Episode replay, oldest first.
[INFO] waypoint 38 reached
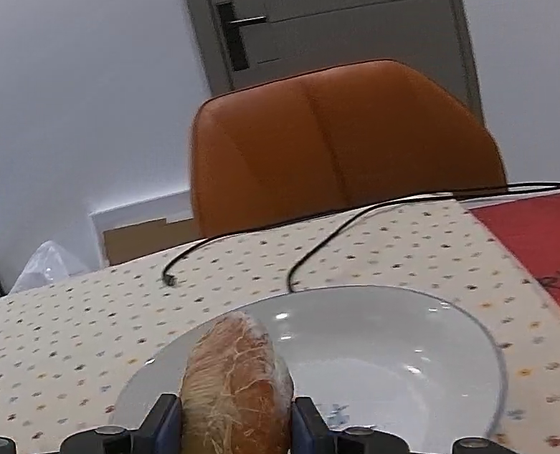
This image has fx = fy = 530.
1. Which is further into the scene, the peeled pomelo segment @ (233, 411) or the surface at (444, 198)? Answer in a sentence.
Comparing how far the peeled pomelo segment @ (233, 411) and the surface at (444, 198) are from the camera, the farther is the surface at (444, 198).
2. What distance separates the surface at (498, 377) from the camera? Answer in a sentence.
The surface at (498, 377) has a depth from the camera of 0.227 meters.
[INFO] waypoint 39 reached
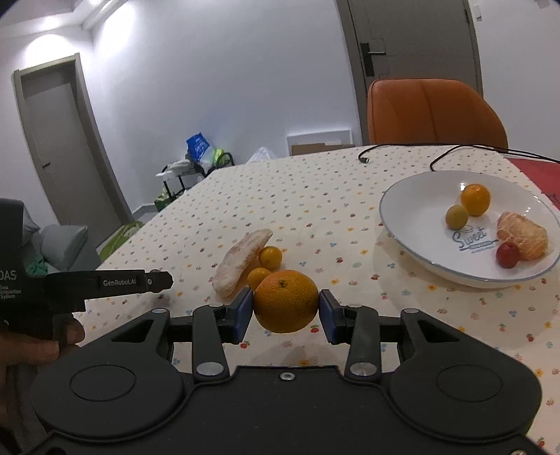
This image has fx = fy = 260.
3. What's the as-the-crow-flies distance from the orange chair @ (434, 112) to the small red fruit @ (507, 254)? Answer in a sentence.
The distance of the orange chair @ (434, 112) from the small red fruit @ (507, 254) is about 0.602 meters.
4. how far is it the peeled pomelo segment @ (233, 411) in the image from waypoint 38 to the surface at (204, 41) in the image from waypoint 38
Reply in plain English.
Straight-line distance, the peeled pomelo segment @ (233, 411) in the image from waypoint 38 to the surface at (204, 41) in the image from waypoint 38: 1.662 meters.
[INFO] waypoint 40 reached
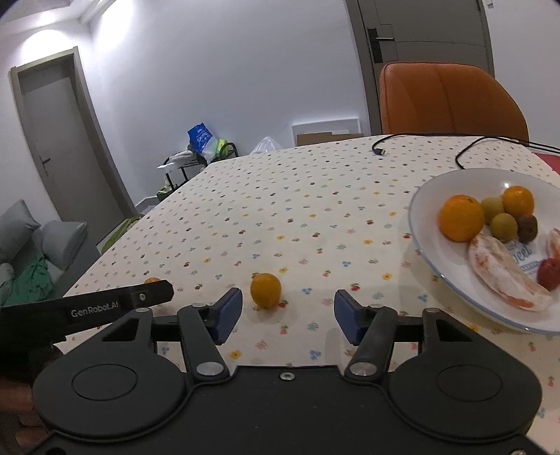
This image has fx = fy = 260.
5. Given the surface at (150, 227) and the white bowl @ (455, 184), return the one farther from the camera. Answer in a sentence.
Of the surface at (150, 227) and the white bowl @ (455, 184), the camera is farther from the surface at (150, 227).
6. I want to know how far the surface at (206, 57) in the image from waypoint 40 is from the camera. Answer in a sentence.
From the lens, the surface at (206, 57) in the image from waypoint 40 is about 1.496 meters away.
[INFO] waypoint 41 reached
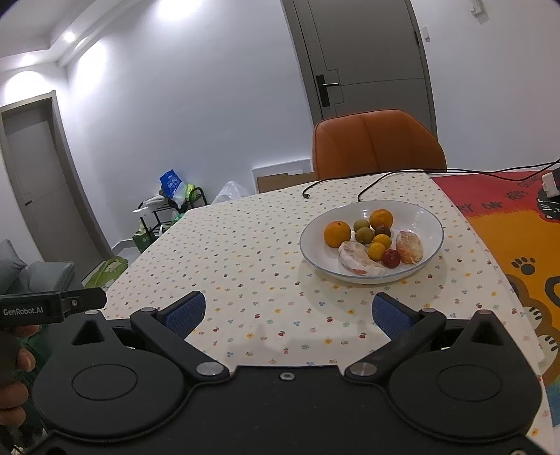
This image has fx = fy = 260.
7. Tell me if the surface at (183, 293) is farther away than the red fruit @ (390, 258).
Yes.
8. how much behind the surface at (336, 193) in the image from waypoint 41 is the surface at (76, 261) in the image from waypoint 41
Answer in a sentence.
From the camera, the surface at (76, 261) in the image from waypoint 41 is more distant than the surface at (336, 193) in the image from waypoint 41 by 1.433 meters.
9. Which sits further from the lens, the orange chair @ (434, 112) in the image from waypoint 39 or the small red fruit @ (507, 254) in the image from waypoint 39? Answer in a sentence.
From the camera's viewpoint, the farther of the small red fruit @ (507, 254) in the image from waypoint 39 and the orange chair @ (434, 112) in the image from waypoint 39 is the orange chair.
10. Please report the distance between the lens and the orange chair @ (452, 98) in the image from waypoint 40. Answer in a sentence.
Seen from the camera, the orange chair @ (452, 98) in the image from waypoint 40 lies at a depth of 0.514 meters.
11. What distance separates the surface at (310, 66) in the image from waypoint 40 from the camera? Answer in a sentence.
From the lens, the surface at (310, 66) in the image from waypoint 40 is about 1.391 meters away.
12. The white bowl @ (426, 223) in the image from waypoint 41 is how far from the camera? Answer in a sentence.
The white bowl @ (426, 223) in the image from waypoint 41 has a depth from the camera of 0.348 meters.
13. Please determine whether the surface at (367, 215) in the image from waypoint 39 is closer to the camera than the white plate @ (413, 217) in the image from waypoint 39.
No.
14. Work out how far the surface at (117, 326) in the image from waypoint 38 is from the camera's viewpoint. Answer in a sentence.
The z-distance from the camera to the surface at (117, 326) in the image from waypoint 38 is 0.458 meters.
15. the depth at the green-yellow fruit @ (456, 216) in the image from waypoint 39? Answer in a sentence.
Relative to the camera, the green-yellow fruit @ (456, 216) in the image from waypoint 39 sits at a depth of 0.233 meters.
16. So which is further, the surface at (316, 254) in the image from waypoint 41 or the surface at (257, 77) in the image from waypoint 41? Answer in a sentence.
Of the surface at (316, 254) in the image from waypoint 41 and the surface at (257, 77) in the image from waypoint 41, the more remote from the camera is the surface at (257, 77) in the image from waypoint 41.
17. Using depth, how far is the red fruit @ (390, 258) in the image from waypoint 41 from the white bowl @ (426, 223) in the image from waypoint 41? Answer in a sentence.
The white bowl @ (426, 223) in the image from waypoint 41 lies at a distance from the red fruit @ (390, 258) in the image from waypoint 41 of about 0.092 meters.
